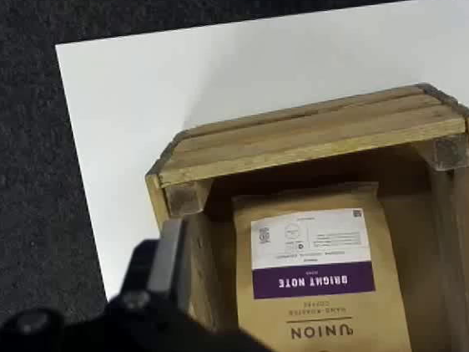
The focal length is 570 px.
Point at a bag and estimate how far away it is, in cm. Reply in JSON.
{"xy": [321, 307], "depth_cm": 44.0}
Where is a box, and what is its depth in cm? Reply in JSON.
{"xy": [395, 137], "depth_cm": 36.4}
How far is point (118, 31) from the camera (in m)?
1.257
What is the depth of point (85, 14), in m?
1.254
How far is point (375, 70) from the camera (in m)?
0.492
